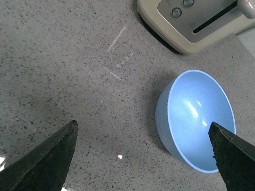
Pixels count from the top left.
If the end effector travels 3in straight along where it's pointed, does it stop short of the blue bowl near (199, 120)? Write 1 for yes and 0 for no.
1
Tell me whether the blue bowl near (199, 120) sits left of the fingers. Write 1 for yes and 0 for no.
0
